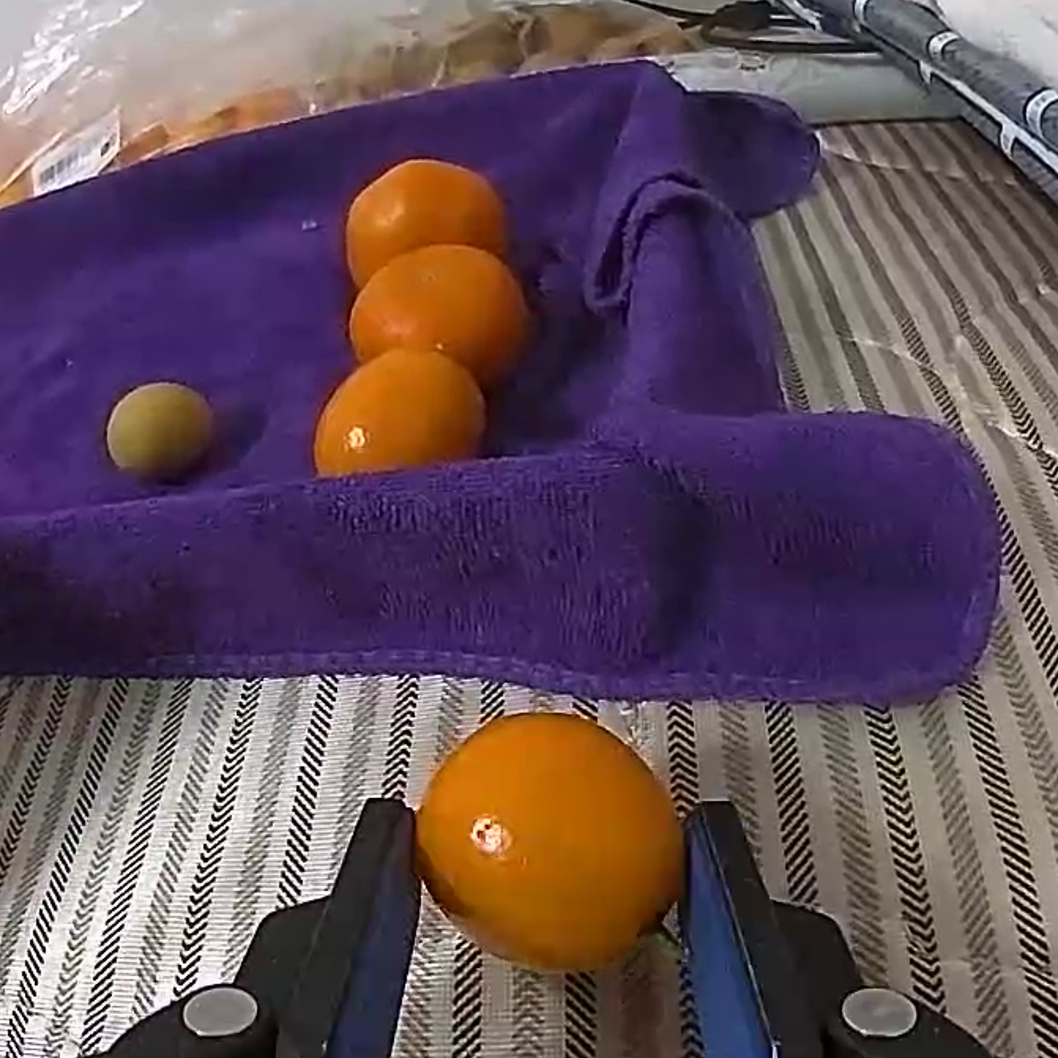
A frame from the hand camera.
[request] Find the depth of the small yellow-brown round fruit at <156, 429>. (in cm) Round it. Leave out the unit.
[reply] 21
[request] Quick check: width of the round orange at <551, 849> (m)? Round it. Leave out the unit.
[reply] 0.03
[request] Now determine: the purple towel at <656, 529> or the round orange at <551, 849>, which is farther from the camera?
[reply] purple towel
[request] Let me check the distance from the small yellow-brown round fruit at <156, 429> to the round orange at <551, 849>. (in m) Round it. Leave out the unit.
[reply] 0.15
